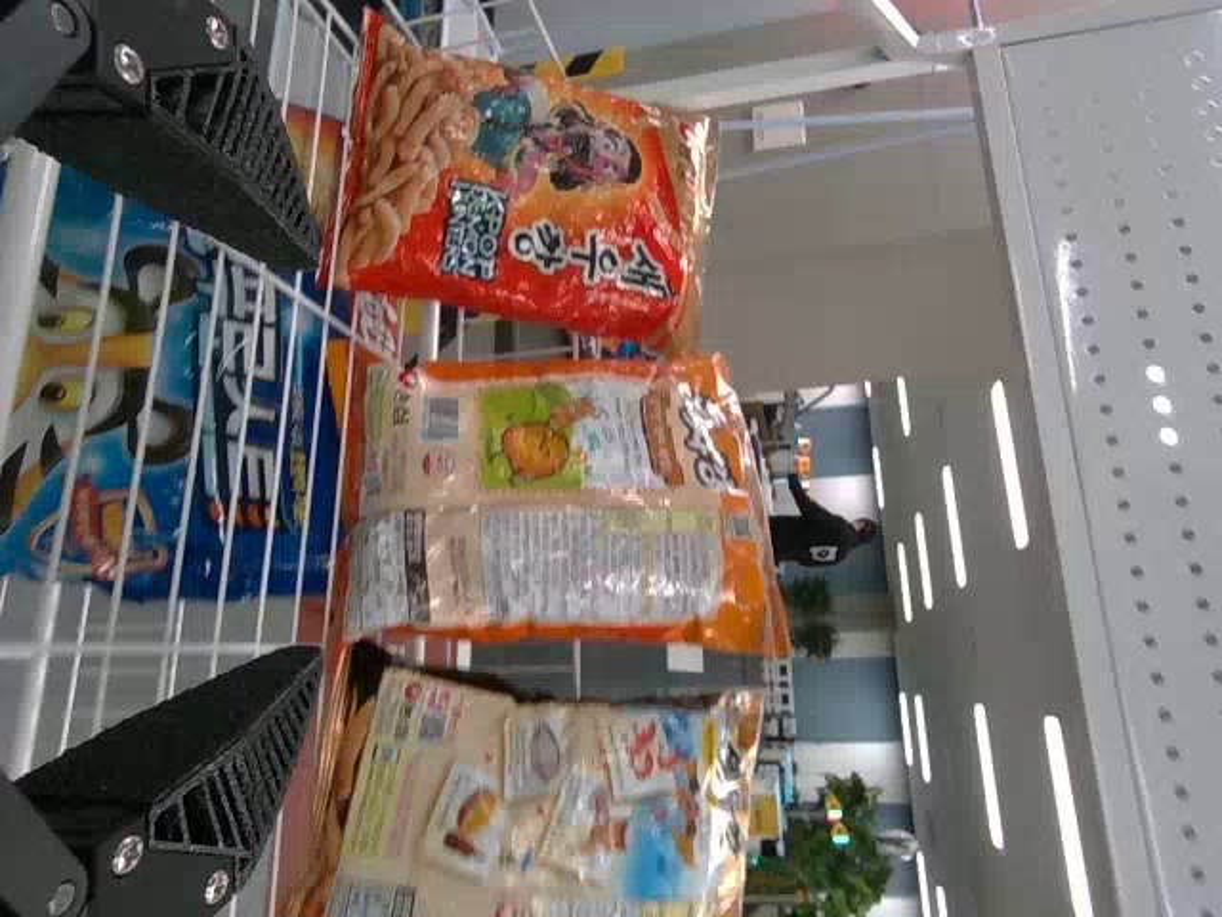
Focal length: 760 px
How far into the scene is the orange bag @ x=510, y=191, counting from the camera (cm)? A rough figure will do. 41 centimetres.
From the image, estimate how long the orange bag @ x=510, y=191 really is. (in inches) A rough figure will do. 8 inches.
